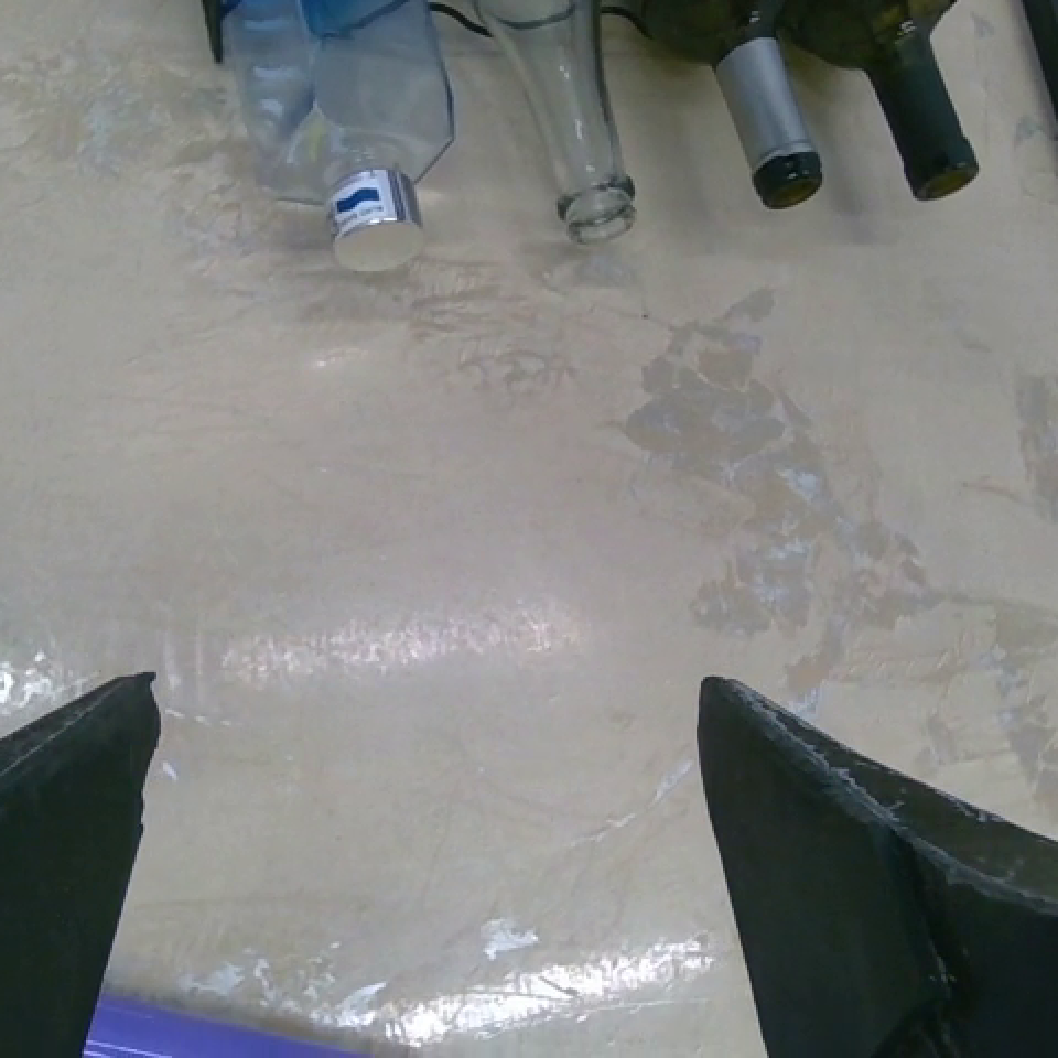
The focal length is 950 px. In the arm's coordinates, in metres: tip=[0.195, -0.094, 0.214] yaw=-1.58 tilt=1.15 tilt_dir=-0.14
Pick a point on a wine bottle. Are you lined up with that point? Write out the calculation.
Wine bottle: at (770, 122)
Going straight down, the gripper lands at: (286, 764)
Offset right in the picture ≈ 0.183 m
Offset up in the picture ≈ 0.270 m
Picture right, in the arm's axes = (cos(yaw), sin(yaw)) = (cos(-1.58), sin(-1.58)) = (-0.009, -1.000)
Picture up, in the arm's axes = (-sin(yaw), cos(yaw)) = (1.000, -0.009)
Move = offset right × picture right + offset up × picture up = 0.183 × (-0.009, -1.000) + 0.270 × (1.000, -0.009) = (0.268, -0.185) m
Goal = tip + move = (0.195, -0.094) + (0.268, -0.185) = (0.463, -0.279) m
Distance to move = √(0.268² + (-0.185)²) = 0.326 m
Lined up (within 0.02 m)? 0.326 ≥ 0.02, so no
